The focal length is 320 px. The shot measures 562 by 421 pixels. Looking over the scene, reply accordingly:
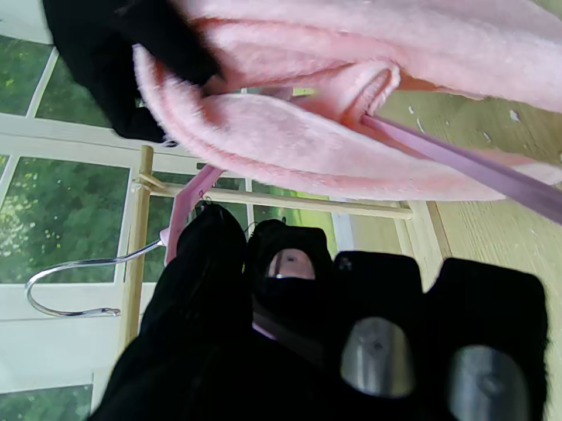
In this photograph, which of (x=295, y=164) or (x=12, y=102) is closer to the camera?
(x=295, y=164)

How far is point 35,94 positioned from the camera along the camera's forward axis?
600 mm

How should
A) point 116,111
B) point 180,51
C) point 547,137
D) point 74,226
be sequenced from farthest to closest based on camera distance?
point 74,226 → point 547,137 → point 116,111 → point 180,51

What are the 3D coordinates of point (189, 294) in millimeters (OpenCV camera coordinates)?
(-26, 24, 88)

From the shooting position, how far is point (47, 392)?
1.370 feet

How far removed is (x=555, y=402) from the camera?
0.850 ft

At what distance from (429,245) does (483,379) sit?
0.345m

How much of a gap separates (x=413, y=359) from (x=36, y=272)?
0.552m

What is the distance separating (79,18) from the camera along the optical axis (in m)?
0.151

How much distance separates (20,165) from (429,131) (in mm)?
644

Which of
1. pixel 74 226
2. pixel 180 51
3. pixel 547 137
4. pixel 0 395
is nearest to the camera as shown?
pixel 180 51

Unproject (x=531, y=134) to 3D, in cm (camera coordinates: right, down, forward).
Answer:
(21.8, -6.6, 28.6)

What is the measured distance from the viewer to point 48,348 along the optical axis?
43.4cm

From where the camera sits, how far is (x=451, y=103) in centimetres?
37.0

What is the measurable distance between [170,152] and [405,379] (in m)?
0.651

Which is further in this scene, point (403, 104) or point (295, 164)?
point (403, 104)

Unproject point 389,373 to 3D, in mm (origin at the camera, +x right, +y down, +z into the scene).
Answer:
(25, 38, 75)

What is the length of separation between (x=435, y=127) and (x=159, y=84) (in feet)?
1.107

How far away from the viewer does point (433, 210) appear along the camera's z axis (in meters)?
0.385

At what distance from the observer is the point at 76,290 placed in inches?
18.51

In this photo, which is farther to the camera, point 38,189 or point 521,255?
point 38,189

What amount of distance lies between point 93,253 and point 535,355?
1.833 feet

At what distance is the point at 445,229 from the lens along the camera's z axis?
370mm
